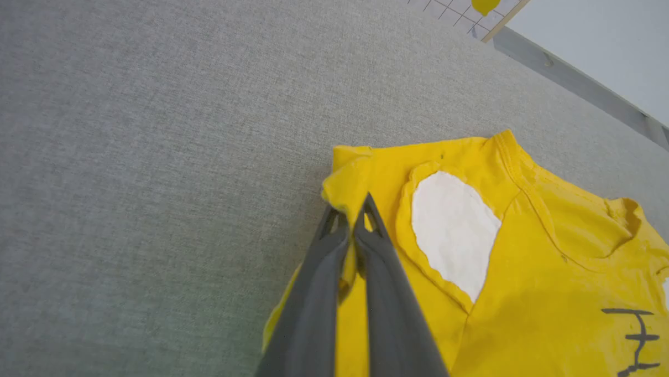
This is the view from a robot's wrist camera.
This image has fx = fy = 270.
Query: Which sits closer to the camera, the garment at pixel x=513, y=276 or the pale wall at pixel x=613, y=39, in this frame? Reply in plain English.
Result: The garment is nearer.
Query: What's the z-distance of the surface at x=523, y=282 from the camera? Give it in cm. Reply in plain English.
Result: I'd say 16.9 cm.
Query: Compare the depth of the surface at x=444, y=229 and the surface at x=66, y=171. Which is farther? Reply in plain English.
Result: Looks like the surface at x=444, y=229.
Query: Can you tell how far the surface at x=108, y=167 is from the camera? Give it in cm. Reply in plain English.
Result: Close to 12.3 cm.
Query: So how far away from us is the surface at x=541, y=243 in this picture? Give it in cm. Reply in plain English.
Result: Its depth is about 18.8 cm.
